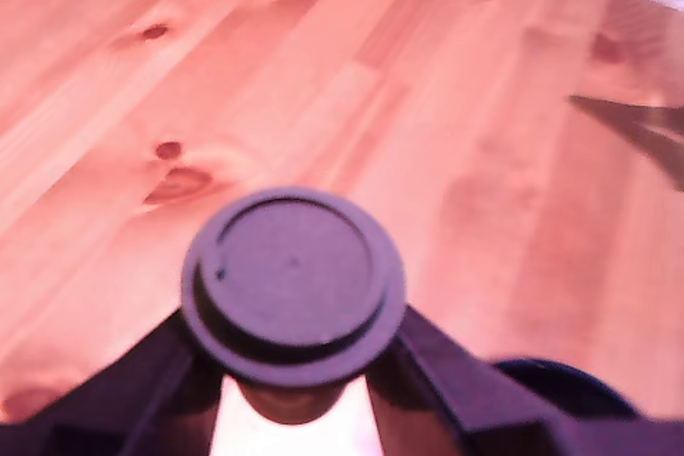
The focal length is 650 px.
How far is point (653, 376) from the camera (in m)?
0.302
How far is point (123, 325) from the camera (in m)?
0.298
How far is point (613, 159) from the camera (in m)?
0.389
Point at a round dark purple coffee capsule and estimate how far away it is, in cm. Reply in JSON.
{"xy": [293, 299], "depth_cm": 8.8}
